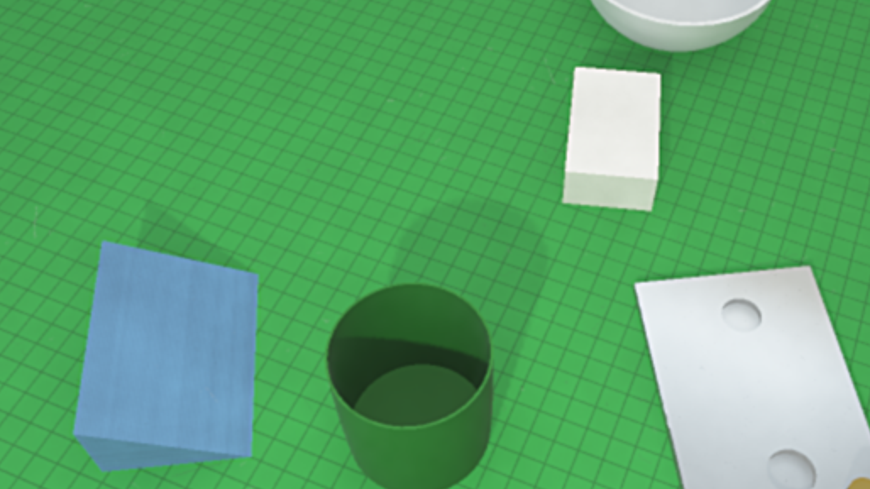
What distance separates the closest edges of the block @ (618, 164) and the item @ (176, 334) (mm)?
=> 201 millimetres
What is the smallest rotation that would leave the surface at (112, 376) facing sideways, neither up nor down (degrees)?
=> 60°
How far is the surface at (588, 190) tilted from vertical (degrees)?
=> 0°
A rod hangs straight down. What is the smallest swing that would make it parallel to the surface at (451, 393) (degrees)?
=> 90°
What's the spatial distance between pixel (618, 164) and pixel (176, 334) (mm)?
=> 287 millimetres
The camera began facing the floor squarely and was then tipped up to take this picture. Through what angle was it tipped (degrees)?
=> 36°
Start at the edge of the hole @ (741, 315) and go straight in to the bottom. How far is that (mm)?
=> 5 millimetres
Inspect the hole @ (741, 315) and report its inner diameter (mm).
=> 24 millimetres
